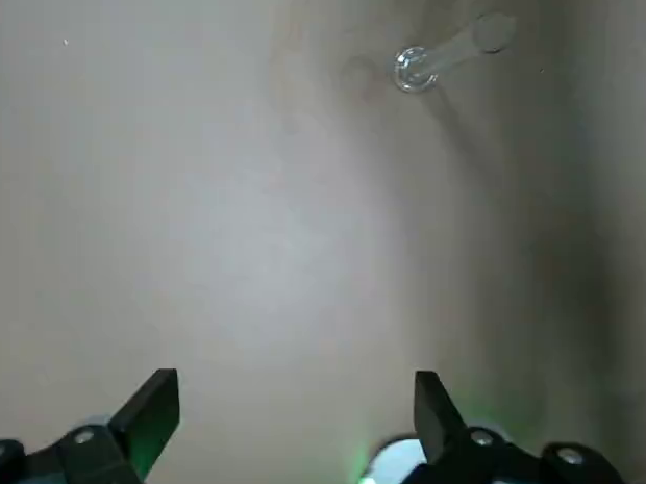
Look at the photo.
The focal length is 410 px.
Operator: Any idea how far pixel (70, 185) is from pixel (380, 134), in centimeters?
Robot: approx. 43.9 cm
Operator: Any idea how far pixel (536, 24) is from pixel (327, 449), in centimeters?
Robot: approx. 72.4 cm
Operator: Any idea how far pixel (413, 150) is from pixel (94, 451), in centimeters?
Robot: approx. 53.1 cm
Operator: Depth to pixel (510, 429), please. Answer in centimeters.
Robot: approx. 70.4 cm
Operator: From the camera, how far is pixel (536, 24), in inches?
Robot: approx. 20.3 in
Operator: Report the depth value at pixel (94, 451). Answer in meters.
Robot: approx. 0.091 m
